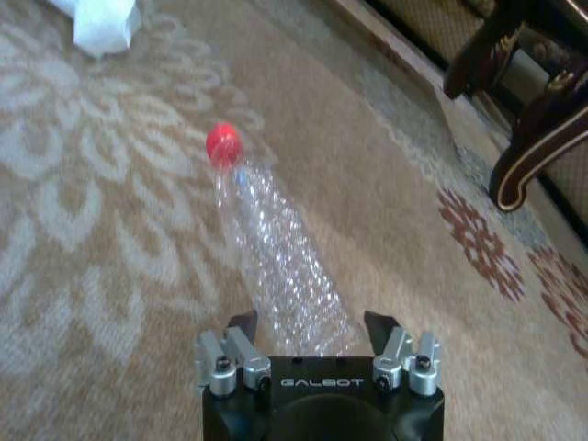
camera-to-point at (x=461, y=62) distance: 1.30 m
